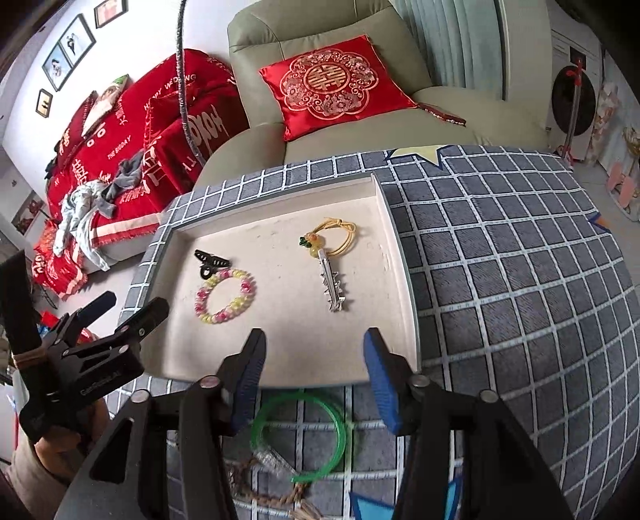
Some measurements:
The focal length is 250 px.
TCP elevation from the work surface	7.3 centimeters
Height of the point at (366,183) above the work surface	2.1 centimeters
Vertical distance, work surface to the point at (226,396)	12.6 centimeters
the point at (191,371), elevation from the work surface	0.0 centimeters
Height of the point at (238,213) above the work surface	2.2 centimeters
